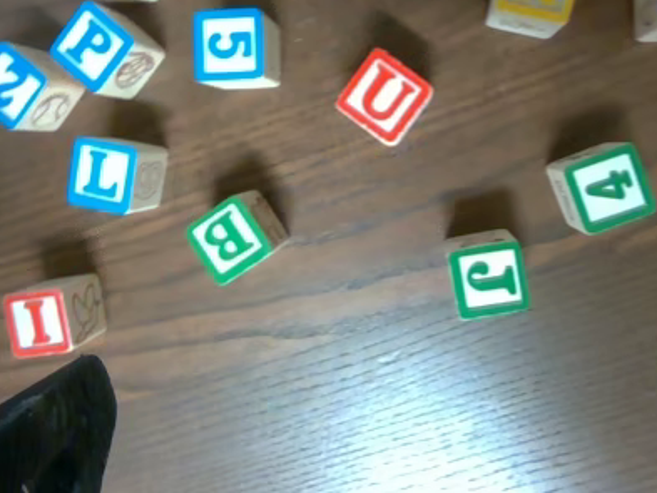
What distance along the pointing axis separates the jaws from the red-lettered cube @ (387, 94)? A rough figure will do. About 15 centimeters.
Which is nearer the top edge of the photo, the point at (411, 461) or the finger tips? The finger tips.
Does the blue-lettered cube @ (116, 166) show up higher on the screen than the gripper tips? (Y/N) Y.
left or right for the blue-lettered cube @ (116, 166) Left.
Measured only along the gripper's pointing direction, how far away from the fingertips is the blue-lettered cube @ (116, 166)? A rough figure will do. About 15 centimeters.
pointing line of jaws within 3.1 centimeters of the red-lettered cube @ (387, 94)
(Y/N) Y.
